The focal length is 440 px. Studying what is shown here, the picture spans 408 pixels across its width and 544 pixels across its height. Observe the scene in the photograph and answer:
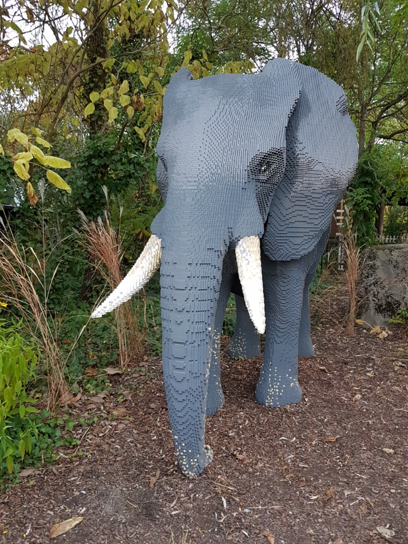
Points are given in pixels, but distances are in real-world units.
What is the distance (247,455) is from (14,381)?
4.42 ft

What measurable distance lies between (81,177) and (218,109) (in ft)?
9.84

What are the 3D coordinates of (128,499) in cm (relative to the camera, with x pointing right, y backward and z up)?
(-38, -219, -114)

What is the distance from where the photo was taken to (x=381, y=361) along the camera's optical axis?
12.9 feet

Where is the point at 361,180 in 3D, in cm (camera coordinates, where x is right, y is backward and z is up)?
(282, -787, 164)

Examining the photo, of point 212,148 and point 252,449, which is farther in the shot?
point 252,449

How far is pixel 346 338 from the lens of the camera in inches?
180

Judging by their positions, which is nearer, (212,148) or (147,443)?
(212,148)

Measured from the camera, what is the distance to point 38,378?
329 cm

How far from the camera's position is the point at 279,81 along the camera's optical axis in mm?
2469

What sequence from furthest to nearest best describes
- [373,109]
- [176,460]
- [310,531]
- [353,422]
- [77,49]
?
[373,109] > [77,49] > [353,422] > [176,460] > [310,531]

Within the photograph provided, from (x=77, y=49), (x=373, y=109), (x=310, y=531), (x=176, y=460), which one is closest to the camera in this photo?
(x=310, y=531)

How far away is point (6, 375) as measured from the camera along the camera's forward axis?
85.6 inches

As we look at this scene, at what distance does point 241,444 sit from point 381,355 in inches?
79.6

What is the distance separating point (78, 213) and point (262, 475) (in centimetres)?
339

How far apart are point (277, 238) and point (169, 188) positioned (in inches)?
28.9

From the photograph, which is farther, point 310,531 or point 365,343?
point 365,343

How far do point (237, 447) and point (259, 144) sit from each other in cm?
173

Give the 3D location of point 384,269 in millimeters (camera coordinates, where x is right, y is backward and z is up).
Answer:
(1984, -4824, 25)

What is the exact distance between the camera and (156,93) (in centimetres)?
504

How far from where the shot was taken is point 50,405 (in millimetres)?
2963

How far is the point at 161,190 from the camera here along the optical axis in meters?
2.60

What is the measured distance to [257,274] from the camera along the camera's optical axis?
2.08 meters
